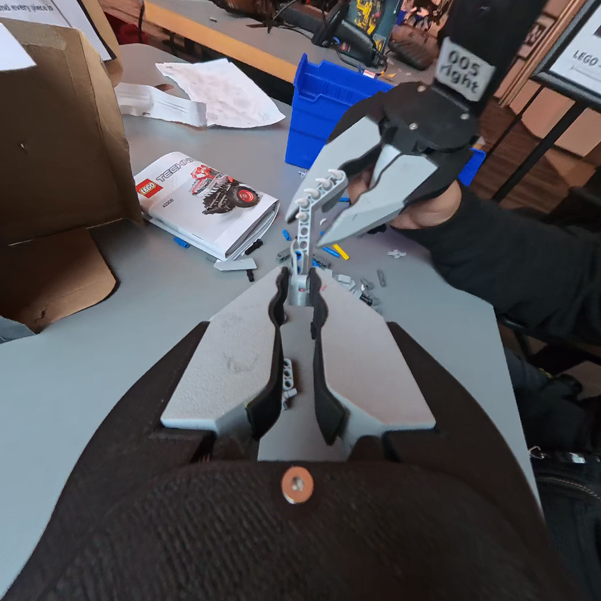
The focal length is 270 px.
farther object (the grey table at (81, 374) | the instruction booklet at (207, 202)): instruction booklet
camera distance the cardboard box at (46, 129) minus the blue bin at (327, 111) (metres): -0.175
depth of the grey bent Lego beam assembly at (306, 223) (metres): 0.147
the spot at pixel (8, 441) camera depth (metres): 0.147
